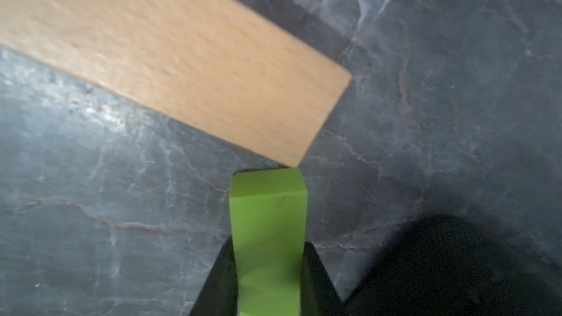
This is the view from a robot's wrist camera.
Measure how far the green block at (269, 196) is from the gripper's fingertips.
About 3.6 cm straight-line.
